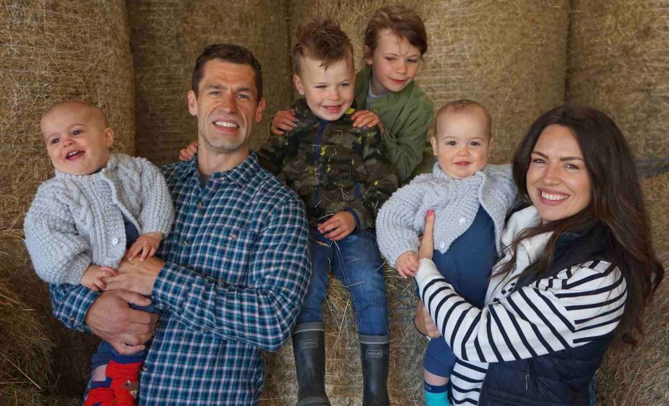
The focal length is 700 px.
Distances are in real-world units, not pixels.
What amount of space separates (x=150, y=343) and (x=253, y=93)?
875mm

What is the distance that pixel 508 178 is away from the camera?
228 cm

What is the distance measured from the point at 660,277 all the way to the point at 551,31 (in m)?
2.27

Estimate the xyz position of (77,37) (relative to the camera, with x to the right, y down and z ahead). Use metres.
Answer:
(-0.97, -0.63, 2.68)

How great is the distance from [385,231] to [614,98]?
2.18 metres

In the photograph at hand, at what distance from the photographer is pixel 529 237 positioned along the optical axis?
6.44ft

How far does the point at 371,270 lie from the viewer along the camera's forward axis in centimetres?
229

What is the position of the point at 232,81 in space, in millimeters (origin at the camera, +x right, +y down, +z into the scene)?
(-336, -400, 2311)

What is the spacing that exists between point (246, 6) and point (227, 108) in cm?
154

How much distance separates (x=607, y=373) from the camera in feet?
7.58

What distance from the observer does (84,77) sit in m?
2.71

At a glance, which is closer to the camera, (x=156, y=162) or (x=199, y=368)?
(x=199, y=368)

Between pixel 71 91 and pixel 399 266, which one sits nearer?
pixel 399 266

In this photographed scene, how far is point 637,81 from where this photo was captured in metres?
3.69

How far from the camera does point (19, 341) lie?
7.85 ft

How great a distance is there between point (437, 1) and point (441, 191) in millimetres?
1719

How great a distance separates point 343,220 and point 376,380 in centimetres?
53

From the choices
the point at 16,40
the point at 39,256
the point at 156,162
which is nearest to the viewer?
the point at 39,256

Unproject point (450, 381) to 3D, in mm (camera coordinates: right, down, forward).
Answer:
(365, 561, 2204)

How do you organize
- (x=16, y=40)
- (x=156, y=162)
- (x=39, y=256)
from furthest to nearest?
(x=156, y=162), (x=16, y=40), (x=39, y=256)

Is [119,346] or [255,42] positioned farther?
[255,42]

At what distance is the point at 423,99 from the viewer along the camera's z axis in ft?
9.42

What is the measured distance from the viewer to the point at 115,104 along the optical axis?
2.88 metres
